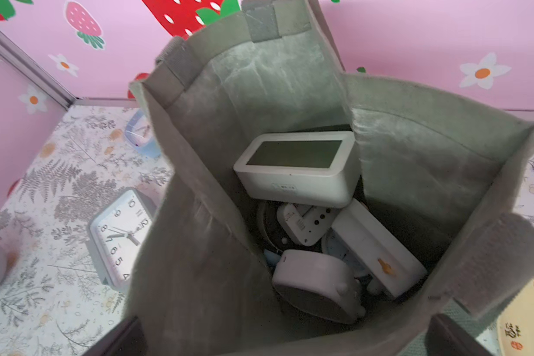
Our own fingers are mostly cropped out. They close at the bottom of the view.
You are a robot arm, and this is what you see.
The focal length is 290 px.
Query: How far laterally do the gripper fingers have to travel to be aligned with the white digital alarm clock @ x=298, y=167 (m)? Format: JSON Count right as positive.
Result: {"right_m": 0.010}
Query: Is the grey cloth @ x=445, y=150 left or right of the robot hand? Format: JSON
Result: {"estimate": "right"}
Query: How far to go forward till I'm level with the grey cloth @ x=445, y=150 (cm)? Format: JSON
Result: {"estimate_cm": 10.0}
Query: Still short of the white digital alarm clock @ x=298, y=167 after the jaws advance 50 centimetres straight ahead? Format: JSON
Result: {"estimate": false}
